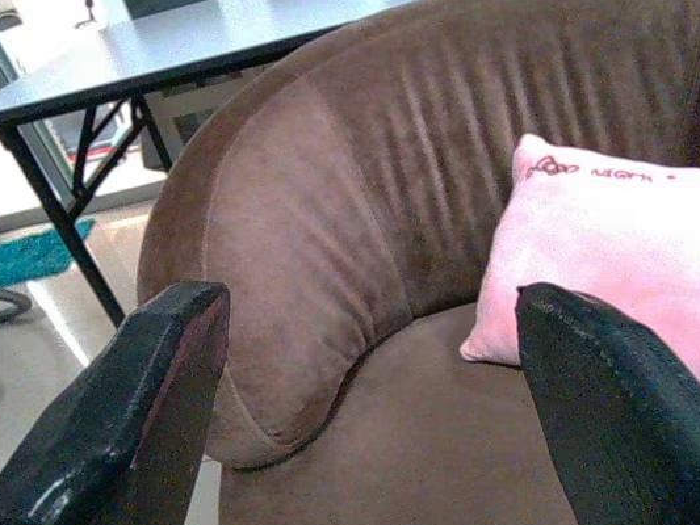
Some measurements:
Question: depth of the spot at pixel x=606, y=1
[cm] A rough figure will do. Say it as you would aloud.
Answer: Sixty centimetres

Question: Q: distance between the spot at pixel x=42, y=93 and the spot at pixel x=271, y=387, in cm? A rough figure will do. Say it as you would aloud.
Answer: Sixty-four centimetres

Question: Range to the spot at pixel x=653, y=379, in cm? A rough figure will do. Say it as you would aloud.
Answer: Seven centimetres

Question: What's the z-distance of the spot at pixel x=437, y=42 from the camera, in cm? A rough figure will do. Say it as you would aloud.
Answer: Sixty-three centimetres

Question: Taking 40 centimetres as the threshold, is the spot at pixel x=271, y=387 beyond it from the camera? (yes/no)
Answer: Yes

